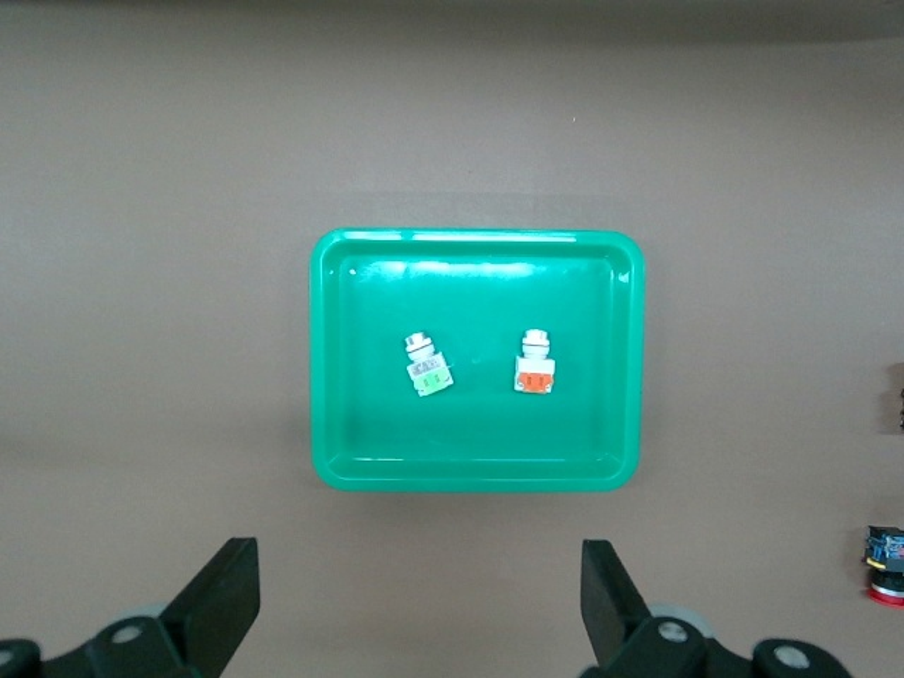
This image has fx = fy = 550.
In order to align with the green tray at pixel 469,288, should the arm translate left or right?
right
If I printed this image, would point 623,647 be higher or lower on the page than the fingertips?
lower
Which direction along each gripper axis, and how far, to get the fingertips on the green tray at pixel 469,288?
23 millimeters right, 85 millimeters up, 412 millimeters forward
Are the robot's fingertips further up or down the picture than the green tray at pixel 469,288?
down
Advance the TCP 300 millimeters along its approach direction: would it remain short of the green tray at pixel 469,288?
yes
